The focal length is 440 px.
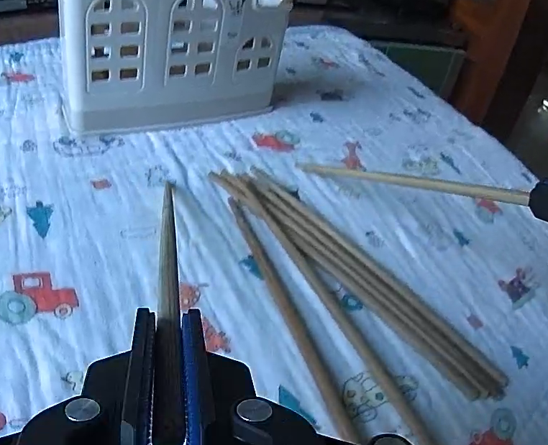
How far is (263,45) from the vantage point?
36.6cm

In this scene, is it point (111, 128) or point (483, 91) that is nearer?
point (111, 128)

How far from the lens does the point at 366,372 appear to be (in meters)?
0.24

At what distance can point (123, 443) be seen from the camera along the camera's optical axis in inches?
2.64

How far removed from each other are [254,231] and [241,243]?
0.046ft

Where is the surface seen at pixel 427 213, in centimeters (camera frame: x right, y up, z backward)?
(13.0, 0.6, -35.8)

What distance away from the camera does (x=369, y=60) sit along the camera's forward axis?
2.002 feet

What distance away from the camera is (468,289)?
305 millimetres

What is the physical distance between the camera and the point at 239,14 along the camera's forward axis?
32.7cm

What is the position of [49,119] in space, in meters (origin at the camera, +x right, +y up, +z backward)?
(-0.189, 0.090, -0.338)

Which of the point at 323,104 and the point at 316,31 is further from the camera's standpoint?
the point at 316,31

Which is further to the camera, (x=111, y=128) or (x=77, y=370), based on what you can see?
(x=111, y=128)

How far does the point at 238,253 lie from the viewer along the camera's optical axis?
0.28m

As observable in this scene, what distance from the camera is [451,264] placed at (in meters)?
0.32

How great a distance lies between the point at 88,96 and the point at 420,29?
2.987 feet

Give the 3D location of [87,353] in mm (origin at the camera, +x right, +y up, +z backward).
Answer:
(-91, -67, -201)

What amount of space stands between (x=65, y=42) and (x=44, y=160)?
9.2 centimetres

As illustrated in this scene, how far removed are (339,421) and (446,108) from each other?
0.47 metres

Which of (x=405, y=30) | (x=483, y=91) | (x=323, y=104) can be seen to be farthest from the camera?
(x=483, y=91)

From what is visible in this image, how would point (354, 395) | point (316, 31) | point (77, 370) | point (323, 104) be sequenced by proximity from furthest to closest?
point (316, 31) > point (323, 104) > point (354, 395) > point (77, 370)

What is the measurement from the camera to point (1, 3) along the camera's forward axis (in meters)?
0.56

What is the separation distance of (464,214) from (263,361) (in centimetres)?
24.1

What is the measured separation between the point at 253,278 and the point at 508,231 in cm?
25.9
